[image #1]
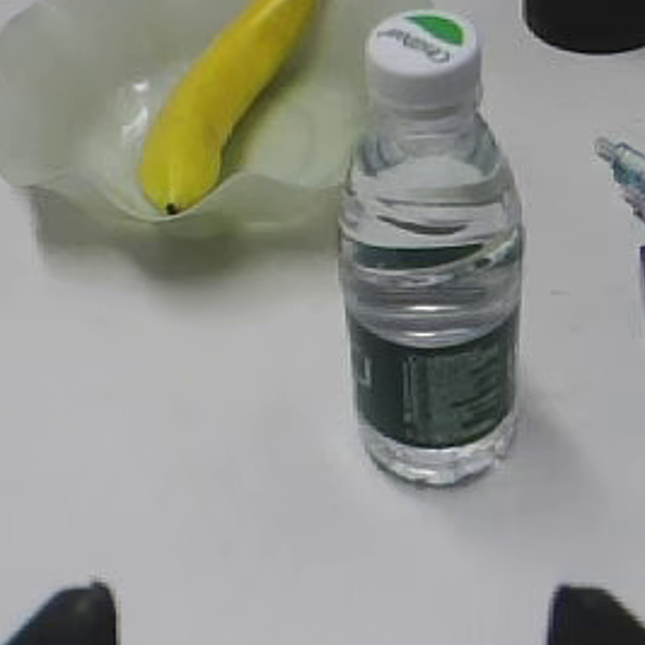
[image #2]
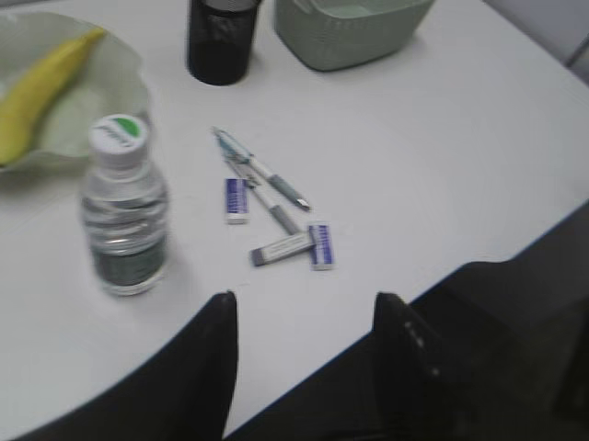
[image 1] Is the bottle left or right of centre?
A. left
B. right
B
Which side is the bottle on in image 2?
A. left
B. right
A
